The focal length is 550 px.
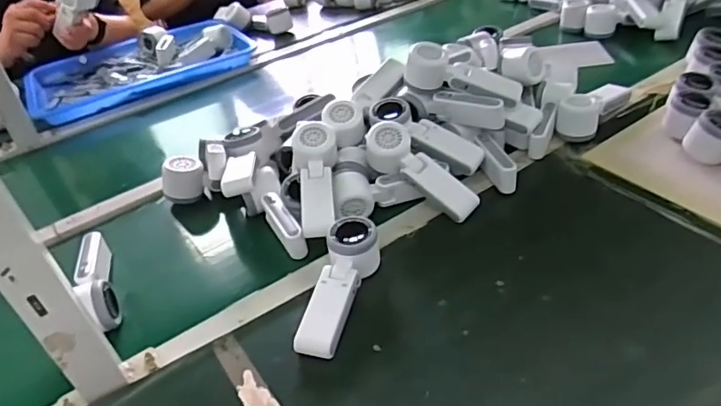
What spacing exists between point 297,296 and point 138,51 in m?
0.94

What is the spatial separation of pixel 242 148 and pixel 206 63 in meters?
0.50

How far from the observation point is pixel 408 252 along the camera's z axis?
66.2 centimetres

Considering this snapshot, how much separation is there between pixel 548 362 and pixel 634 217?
256 mm

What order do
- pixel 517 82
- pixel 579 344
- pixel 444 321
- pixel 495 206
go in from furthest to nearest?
pixel 517 82 > pixel 495 206 > pixel 444 321 > pixel 579 344

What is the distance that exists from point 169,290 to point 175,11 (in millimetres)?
1114

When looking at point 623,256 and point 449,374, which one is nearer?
point 449,374

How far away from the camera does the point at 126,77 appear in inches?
47.67

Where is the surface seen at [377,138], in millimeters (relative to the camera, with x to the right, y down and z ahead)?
(22, -84, 716)

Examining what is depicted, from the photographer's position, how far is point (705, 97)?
2.496 ft

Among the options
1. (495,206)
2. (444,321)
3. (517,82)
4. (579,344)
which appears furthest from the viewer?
(517,82)

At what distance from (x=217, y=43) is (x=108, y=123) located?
30.5 cm

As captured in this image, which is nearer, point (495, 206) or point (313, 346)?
point (313, 346)

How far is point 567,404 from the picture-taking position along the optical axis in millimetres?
470

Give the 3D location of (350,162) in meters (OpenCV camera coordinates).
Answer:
(-0.013, -0.056, 0.755)

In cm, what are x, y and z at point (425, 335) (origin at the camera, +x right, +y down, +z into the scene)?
(6.7, 13.7, 56.5)

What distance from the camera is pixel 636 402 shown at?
1.517 feet

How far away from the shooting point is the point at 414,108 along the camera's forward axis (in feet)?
2.60

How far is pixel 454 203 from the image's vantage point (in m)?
0.69

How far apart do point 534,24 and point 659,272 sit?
0.78 metres

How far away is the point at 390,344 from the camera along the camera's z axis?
1.846ft

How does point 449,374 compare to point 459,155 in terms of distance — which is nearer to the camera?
point 449,374

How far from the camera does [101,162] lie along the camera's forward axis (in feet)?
3.73
